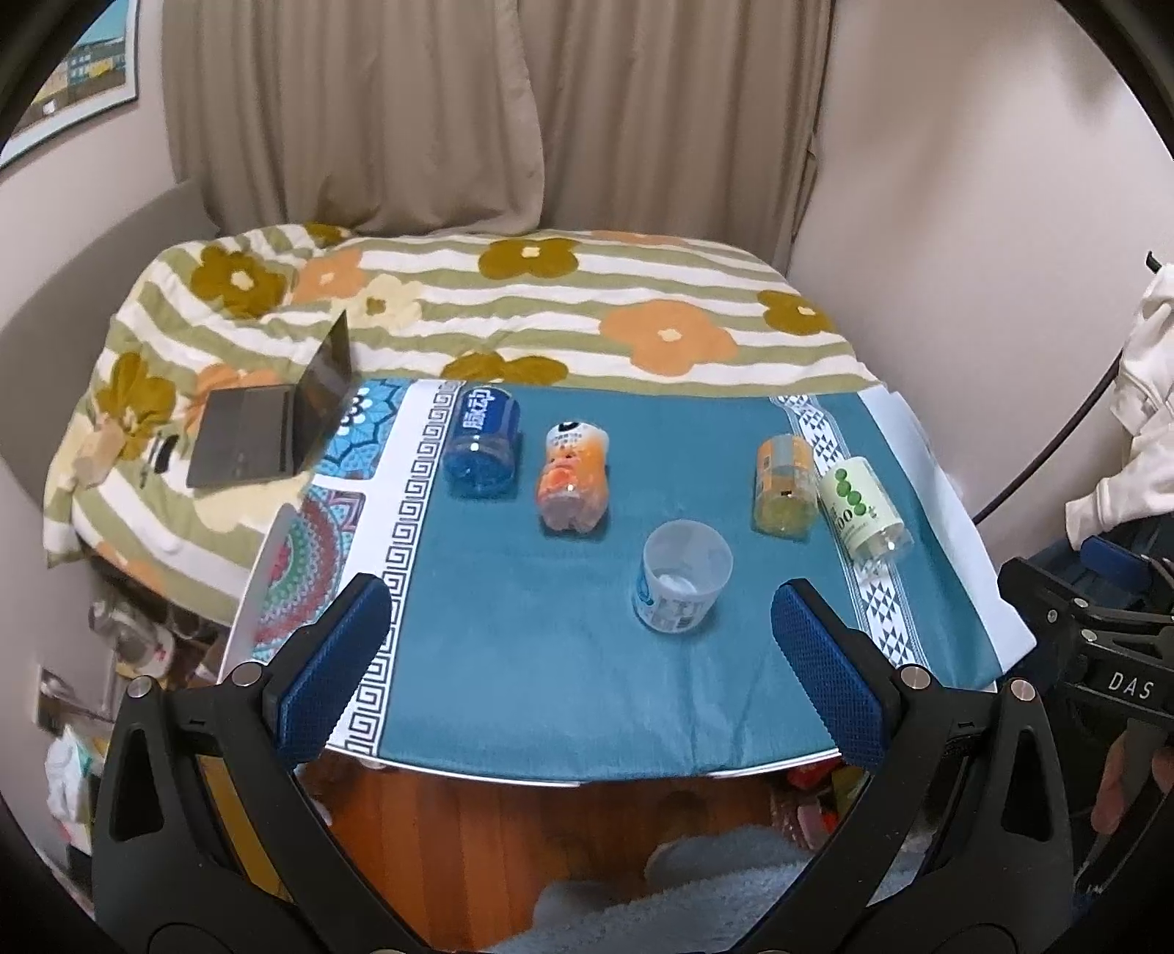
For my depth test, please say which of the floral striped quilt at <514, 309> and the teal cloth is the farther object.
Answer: floral striped quilt
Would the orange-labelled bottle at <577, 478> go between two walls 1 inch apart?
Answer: nope
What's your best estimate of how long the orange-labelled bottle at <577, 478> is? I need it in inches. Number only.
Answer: 3.7
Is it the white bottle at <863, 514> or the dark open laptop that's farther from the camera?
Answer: dark open laptop
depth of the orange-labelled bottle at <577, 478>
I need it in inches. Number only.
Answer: 13.9
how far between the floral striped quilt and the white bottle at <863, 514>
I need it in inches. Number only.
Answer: 31.9
